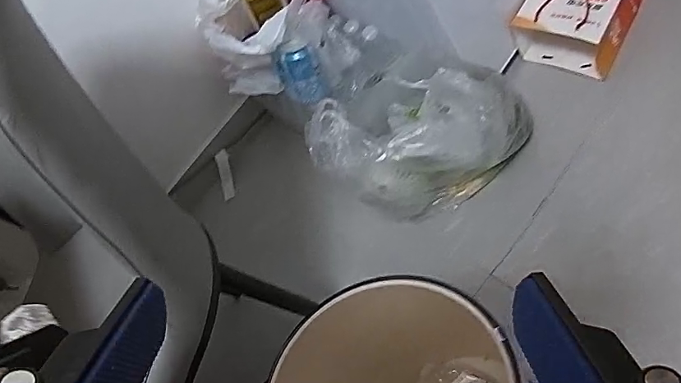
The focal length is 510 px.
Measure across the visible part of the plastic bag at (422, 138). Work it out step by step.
True size: about 27.9 cm
Endpoints: (385, 71), (457, 201)
Apparent size = sqrt((457 - 385)^2 + (201 - 71)^2) = 149 px
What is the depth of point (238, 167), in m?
1.342
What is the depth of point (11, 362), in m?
0.149
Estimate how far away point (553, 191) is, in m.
0.842
